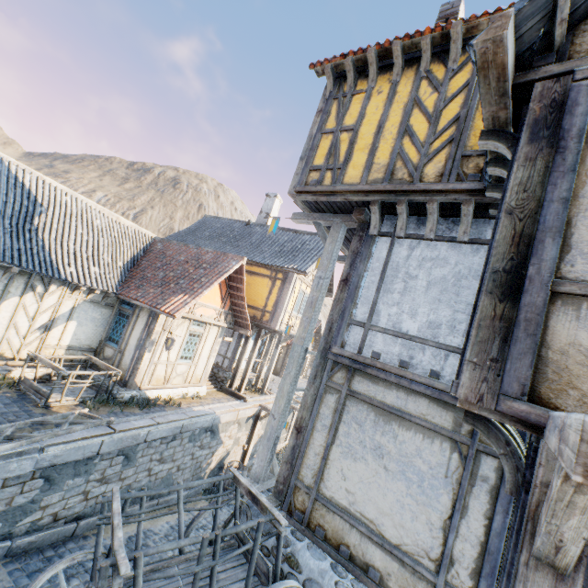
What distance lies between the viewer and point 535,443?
2146 millimetres

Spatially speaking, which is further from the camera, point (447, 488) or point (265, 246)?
point (265, 246)

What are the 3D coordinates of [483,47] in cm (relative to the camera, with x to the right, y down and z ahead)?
(165, -215, 256)

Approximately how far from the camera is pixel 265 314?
15078mm

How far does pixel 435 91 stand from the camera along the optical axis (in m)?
5.30

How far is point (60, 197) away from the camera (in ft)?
34.7

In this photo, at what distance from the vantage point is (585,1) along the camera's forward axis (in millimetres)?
2568

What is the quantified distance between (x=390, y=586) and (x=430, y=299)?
4200mm

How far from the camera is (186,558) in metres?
4.10

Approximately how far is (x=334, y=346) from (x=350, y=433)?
1477 mm

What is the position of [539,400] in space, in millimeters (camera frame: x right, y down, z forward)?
(1750, 756, 2094)

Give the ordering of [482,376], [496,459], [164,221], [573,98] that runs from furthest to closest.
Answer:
[164,221] > [496,459] > [573,98] > [482,376]

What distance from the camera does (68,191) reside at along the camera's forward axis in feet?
35.9

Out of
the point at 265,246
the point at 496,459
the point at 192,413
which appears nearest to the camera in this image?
the point at 496,459

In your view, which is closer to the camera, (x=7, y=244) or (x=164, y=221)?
(x=7, y=244)

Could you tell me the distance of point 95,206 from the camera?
11.9 metres

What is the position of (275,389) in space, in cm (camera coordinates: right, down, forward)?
(-130, 658, 2036)

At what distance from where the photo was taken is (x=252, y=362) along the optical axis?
51.0ft

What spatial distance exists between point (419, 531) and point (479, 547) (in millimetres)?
715

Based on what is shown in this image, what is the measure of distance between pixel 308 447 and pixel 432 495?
80.2 inches

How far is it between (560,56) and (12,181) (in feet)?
43.0

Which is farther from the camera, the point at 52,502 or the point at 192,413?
the point at 192,413

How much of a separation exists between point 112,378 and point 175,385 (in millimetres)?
2936
